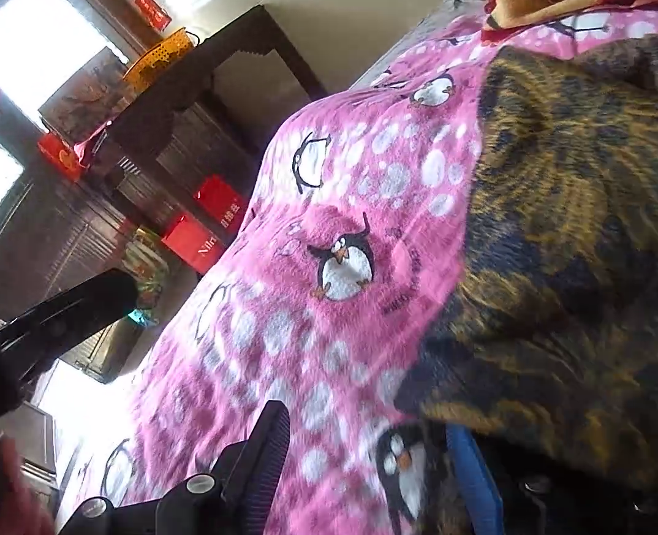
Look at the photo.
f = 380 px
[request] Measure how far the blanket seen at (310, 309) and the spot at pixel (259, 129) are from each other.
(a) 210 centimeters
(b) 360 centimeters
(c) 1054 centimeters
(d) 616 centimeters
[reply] a
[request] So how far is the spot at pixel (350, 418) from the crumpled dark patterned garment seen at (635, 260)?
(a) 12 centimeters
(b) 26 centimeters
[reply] a
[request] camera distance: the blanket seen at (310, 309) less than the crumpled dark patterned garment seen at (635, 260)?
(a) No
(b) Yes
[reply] a
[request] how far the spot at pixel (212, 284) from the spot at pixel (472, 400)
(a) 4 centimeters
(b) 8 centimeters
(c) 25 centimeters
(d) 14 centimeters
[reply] c
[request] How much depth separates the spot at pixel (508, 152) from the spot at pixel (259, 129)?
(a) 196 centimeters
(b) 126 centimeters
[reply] a
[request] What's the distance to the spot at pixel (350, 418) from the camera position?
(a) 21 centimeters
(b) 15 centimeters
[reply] b
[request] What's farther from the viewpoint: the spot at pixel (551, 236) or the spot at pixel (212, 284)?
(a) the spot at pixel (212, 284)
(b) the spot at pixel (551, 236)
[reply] a
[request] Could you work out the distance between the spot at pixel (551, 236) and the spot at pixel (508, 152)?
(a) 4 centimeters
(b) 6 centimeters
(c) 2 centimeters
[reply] a
